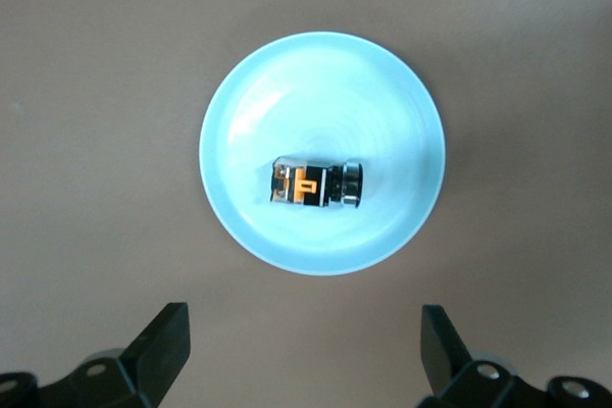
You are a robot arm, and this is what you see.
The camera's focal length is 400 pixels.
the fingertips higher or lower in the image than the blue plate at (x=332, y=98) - Lower
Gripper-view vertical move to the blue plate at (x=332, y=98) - Up
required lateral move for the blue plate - Right
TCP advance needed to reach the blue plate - 0.151 meters
